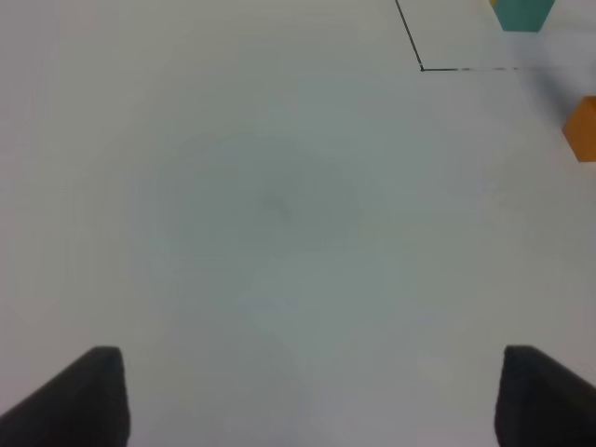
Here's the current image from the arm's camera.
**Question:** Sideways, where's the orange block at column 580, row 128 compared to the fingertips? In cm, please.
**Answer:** 23.3 right

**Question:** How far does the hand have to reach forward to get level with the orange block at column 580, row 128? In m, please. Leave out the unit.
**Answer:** 0.372

